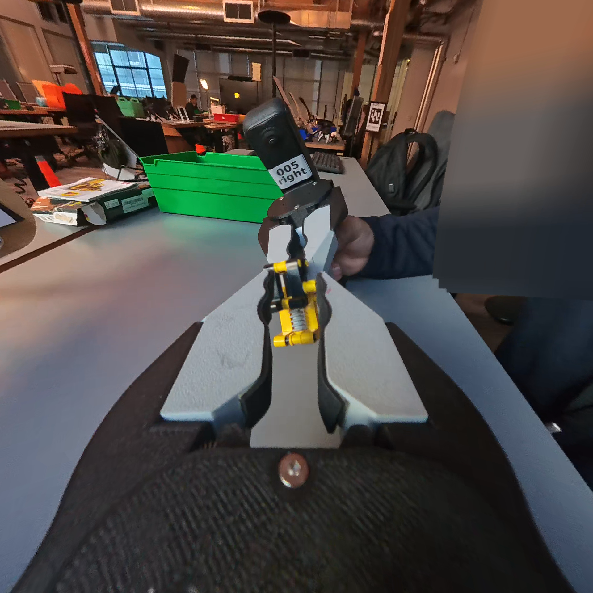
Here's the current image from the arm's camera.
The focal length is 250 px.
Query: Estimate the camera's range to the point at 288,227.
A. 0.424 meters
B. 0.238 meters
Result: B. 0.238 meters
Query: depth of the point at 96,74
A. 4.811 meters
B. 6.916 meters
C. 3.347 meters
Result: A. 4.811 meters
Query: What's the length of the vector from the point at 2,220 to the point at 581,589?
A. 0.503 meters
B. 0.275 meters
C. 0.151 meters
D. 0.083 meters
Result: A. 0.503 meters
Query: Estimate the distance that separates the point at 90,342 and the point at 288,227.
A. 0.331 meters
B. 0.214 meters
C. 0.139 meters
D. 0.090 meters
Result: B. 0.214 meters
